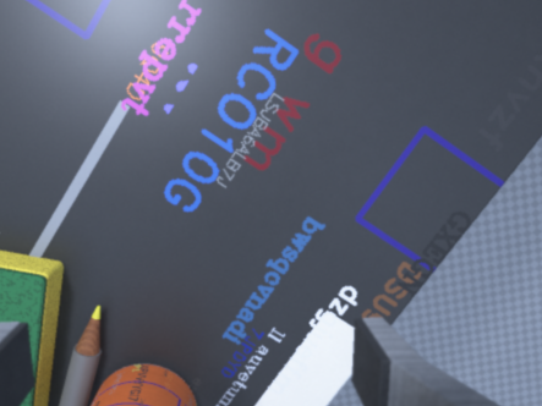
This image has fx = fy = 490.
depth from camera for pixel (348, 120)
Use inches. No need to be exact. Just the number. 11
How far off is the marker at (76, 389) from whoever took this picture? Use inches. No need to be exact. Just the number. 11
Say whether pixel (63, 26) is located less than 6 inches from the camera that shot this. Reply YES or NO. NO
which is nearer, pixel (482, 295) or pixel (319, 32) pixel (319, 32)
